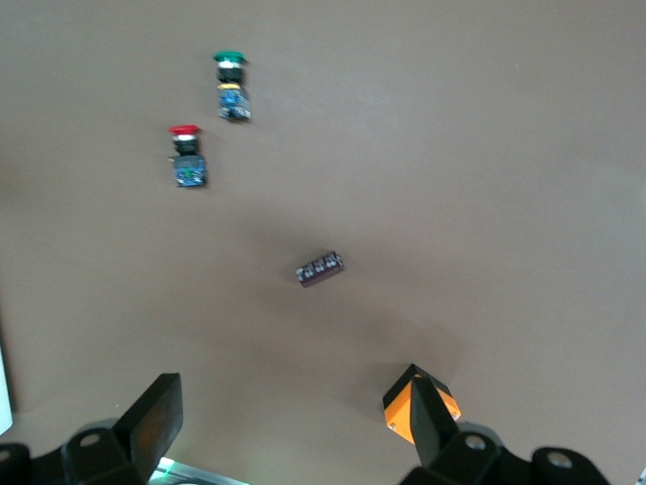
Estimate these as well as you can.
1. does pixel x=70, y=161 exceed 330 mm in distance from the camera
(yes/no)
Yes.
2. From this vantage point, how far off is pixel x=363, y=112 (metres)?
0.515 m.
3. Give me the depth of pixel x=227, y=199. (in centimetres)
54.5 cm.
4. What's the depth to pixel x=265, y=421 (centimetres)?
61.7 cm.
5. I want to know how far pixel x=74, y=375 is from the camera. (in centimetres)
61.1 cm.
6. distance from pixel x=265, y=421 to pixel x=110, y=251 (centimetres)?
35.3 cm.
